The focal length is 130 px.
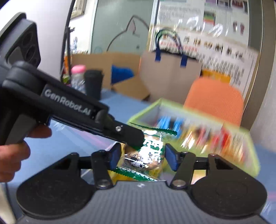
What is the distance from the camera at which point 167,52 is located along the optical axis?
2.761 ft

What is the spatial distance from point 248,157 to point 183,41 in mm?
987

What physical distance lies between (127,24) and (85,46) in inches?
29.05

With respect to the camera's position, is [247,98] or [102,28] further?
[102,28]

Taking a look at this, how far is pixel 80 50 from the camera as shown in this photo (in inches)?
60.91

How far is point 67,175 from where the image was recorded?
0.181 ft

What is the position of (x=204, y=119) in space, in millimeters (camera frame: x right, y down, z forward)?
(171, 9, 323)

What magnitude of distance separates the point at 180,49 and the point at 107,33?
3.198ft

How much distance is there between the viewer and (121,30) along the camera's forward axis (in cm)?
113.4

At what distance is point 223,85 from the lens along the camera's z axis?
61.8cm

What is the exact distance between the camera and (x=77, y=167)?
6.9cm

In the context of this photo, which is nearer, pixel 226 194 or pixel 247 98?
pixel 226 194

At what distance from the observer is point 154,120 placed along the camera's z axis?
1.295 feet

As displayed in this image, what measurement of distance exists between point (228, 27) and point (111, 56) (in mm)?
899

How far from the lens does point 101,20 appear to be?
1191 millimetres

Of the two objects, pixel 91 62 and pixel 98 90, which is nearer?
pixel 98 90

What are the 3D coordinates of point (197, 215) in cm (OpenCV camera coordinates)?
(2.1, 3.7, 3.4)
